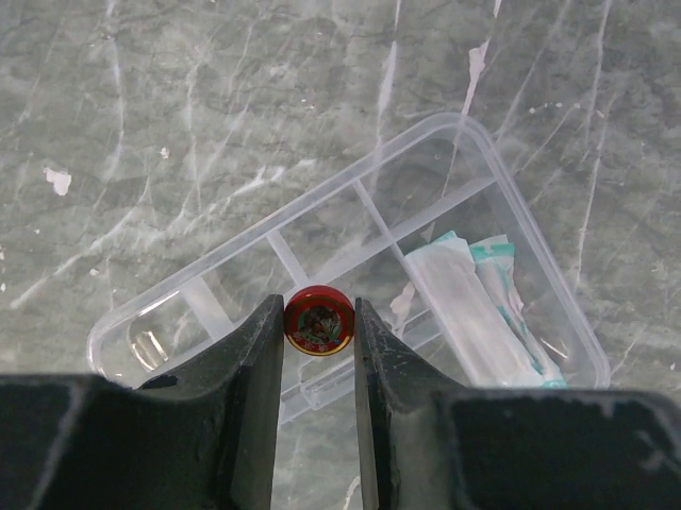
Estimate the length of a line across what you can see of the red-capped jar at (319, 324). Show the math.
Actual size ≈ 2.6 cm
Endpoints: (319, 285), (319, 356)
Apparent size = 356 - 285 = 71 px
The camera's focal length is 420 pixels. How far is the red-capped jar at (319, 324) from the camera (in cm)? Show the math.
Depth = focal length × actual size / apparent size = 420 × 2.6 / 71 = 15.4 cm
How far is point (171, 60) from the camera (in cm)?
19.1
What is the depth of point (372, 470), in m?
0.071
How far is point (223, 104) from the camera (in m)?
0.194
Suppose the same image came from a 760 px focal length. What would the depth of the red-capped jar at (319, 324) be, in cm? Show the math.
Depth = focal length × actual size / apparent size = 760 × 2.6 / 71 = 27.8 cm
